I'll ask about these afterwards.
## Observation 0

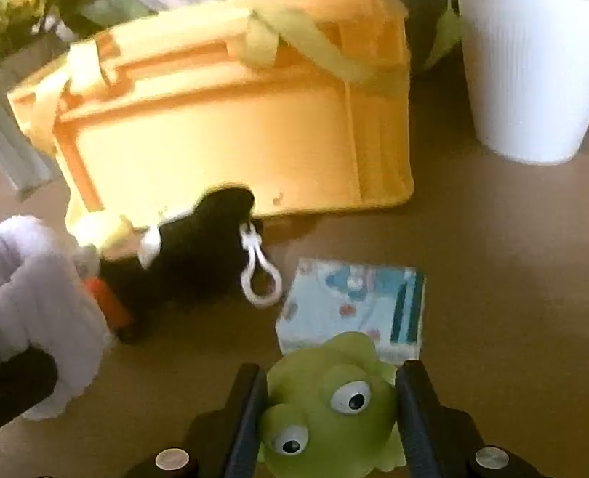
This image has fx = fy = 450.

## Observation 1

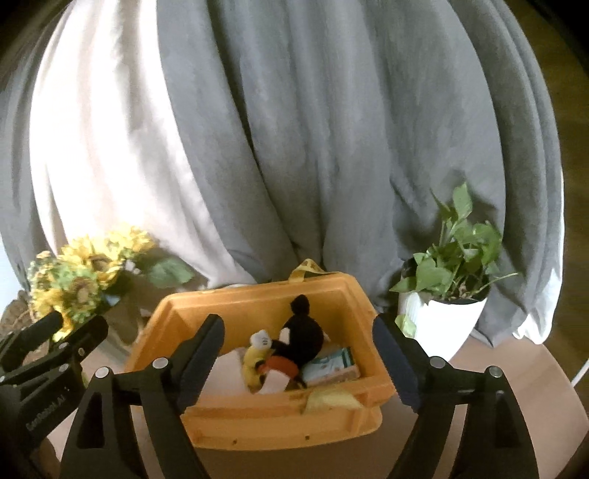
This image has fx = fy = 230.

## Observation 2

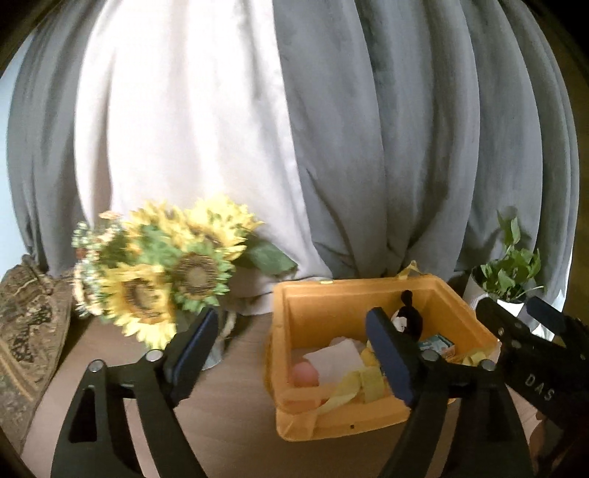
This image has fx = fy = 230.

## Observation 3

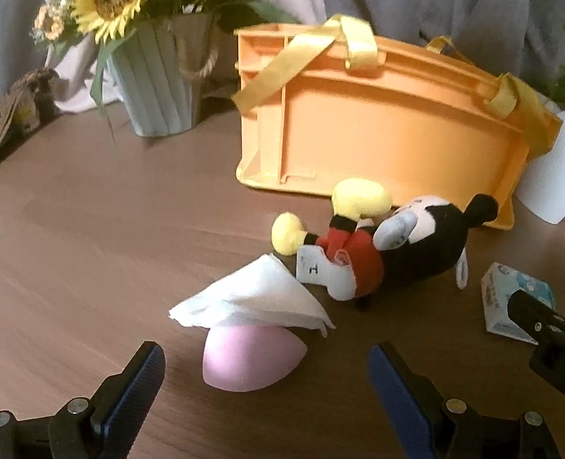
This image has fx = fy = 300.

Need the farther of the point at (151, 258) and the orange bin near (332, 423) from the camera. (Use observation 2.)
orange bin near (332, 423)

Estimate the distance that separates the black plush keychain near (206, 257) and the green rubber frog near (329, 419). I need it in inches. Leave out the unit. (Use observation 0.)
6.3

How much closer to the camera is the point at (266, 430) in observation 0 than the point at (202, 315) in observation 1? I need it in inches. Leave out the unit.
8.5

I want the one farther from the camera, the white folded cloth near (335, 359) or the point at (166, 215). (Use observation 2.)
white folded cloth near (335, 359)

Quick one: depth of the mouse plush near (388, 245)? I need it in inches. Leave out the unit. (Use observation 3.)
5.5

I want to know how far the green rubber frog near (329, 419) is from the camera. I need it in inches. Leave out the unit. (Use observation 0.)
4.1

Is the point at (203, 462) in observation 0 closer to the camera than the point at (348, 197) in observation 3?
Yes

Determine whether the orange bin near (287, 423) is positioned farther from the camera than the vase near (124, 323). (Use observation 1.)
No

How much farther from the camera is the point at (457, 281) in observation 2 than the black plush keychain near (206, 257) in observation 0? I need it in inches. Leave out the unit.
7.7

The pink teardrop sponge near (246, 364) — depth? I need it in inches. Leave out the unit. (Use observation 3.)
5.1

